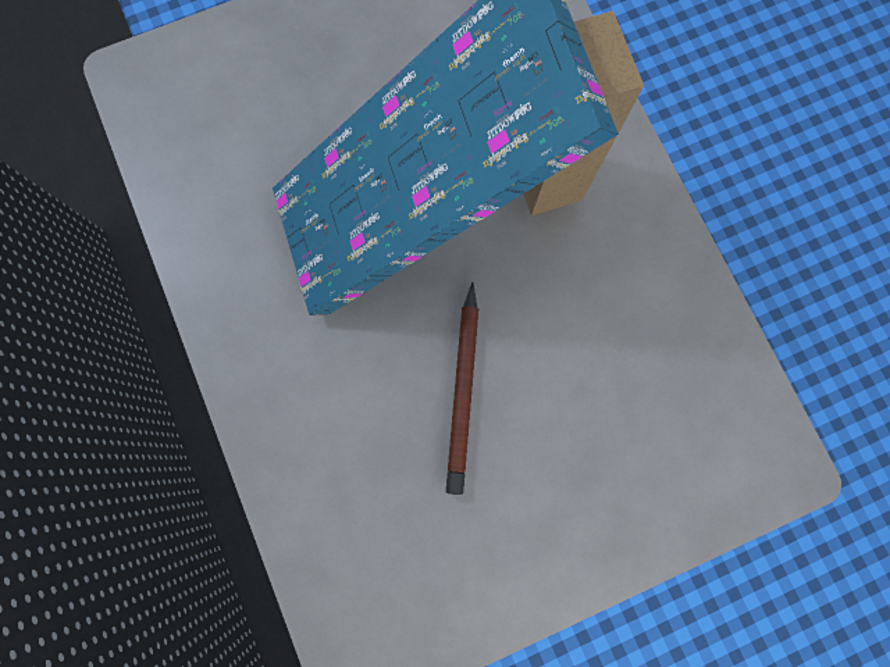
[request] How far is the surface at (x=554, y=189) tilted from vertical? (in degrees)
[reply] 0°.
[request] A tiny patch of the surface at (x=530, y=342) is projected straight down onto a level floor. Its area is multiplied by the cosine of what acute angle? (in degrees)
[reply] 0°.
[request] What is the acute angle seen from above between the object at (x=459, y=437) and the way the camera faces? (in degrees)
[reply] 3°.
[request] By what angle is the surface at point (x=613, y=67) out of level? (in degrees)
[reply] 0°.
